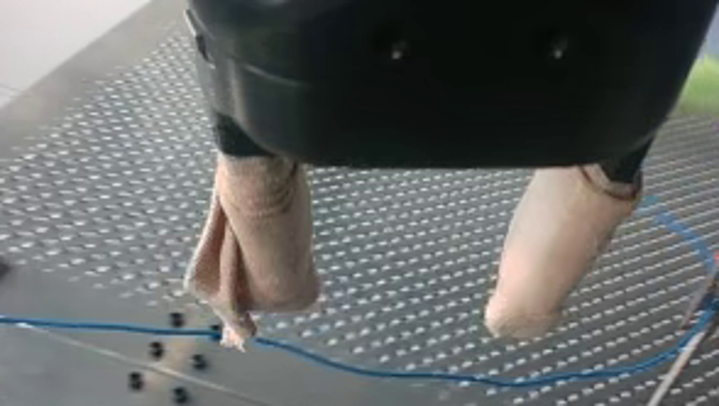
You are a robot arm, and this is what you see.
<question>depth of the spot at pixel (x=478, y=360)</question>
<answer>55.3 cm</answer>
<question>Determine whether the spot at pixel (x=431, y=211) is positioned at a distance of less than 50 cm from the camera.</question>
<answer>Nope</answer>
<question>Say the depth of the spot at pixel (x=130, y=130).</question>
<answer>71.1 cm</answer>
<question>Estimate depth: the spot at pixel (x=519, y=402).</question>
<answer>52.5 cm</answer>
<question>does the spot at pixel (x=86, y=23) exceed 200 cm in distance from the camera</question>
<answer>Nope</answer>
